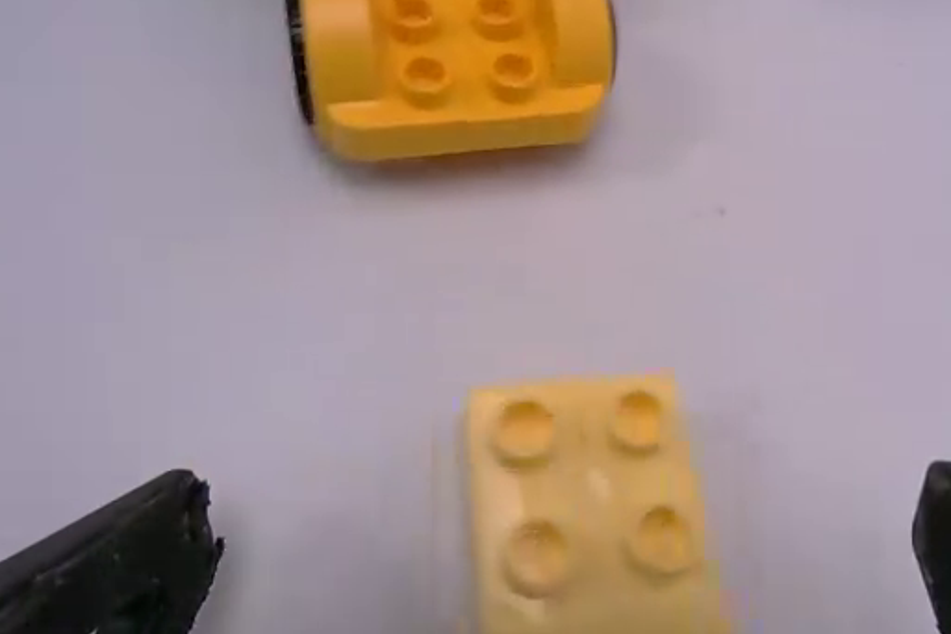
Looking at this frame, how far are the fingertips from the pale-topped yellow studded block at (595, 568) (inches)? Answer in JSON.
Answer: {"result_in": 0.4}
